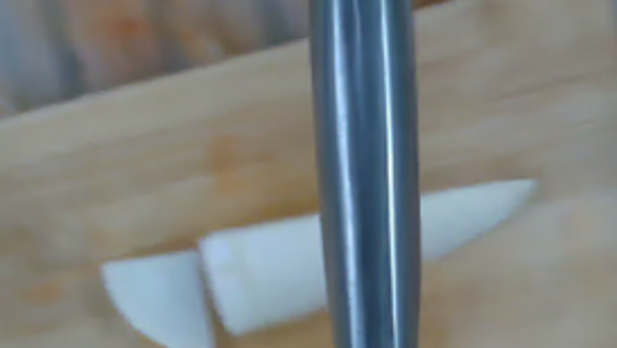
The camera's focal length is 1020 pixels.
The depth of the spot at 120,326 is 383 millimeters.
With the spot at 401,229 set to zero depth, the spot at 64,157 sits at 221 millimeters.
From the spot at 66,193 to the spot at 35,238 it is 21 millimeters.
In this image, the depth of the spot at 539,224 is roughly 365 millimeters.
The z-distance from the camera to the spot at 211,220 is 378 millimeters.
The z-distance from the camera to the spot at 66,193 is 385 millimeters.
